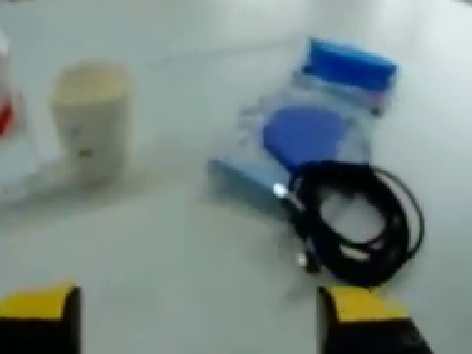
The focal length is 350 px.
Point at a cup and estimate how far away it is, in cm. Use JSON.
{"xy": [92, 90], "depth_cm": 24.8}
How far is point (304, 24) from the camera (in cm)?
64.7
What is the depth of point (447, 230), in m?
0.24
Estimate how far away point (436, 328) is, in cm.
17.0
